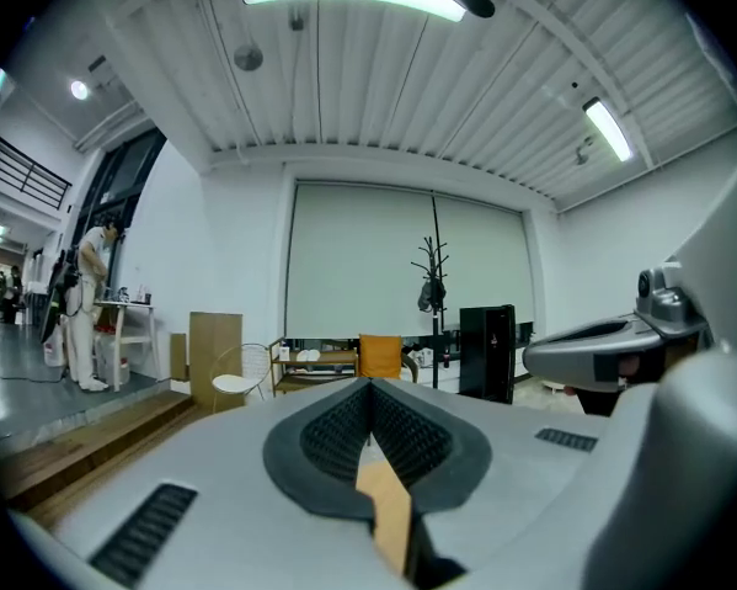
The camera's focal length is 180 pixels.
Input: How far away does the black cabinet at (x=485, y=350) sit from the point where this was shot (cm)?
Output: 149 centimetres.
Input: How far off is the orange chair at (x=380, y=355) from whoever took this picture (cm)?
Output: 158 centimetres.
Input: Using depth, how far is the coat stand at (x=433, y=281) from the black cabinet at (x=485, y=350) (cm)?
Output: 79 centimetres.
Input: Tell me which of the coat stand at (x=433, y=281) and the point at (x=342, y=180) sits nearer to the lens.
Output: The coat stand at (x=433, y=281).
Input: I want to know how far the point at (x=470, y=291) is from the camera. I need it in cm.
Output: 214 centimetres.
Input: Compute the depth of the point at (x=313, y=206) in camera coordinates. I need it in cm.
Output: 195 centimetres.
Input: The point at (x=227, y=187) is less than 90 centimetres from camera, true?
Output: No.
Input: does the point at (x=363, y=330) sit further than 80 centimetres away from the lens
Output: Yes.
